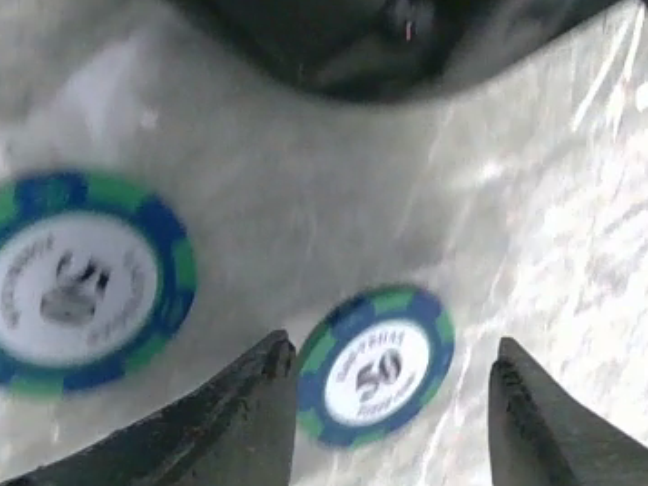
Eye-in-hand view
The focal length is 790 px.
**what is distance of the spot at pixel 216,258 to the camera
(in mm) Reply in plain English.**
From the viewpoint of this photo, the spot at pixel 216,258 is 141 mm away.

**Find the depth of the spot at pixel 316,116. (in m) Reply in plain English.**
The spot at pixel 316,116 lies at roughly 0.137 m from the camera.

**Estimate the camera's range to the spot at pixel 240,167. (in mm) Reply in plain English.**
The spot at pixel 240,167 has a depth from the camera of 135 mm.

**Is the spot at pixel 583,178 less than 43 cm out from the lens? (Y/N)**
Y

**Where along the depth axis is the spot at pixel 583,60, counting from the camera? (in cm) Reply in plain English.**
The spot at pixel 583,60 has a depth from the camera of 16.0 cm.

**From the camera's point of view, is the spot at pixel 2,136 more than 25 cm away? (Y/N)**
N

